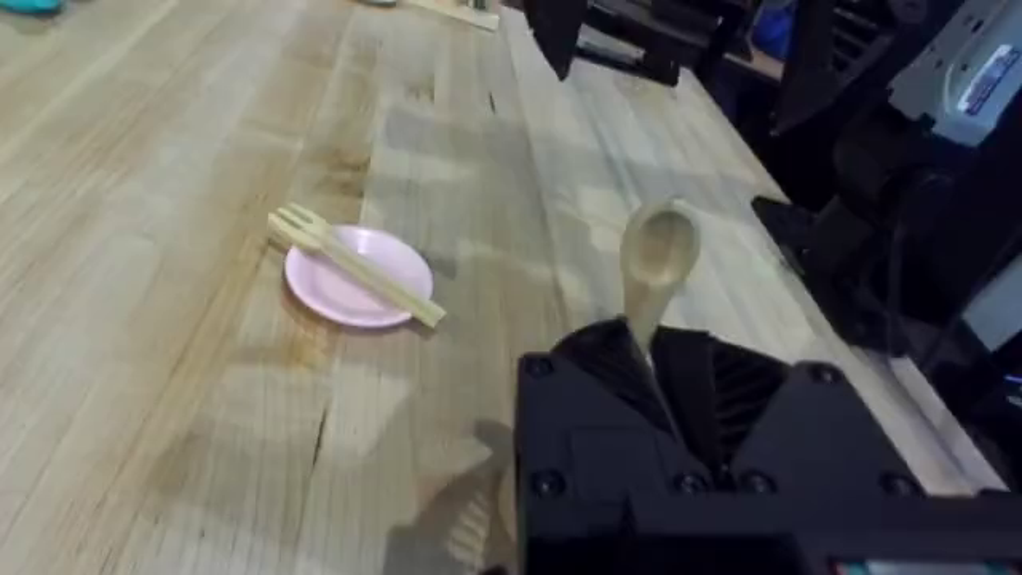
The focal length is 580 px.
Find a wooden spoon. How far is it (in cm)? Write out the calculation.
Pixel: (655, 261)
Endpoints: (619, 264), (678, 290)
Size in pixels = √((678 − 619)² + (290 − 264)²) = 64 px
Actual size ≈ 2.2 cm
Depth = focal length × actual size / size in pixels = 580 × 2.2 / 64 = 19.9 cm
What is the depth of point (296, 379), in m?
0.270
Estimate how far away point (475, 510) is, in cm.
25.1
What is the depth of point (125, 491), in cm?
21.1
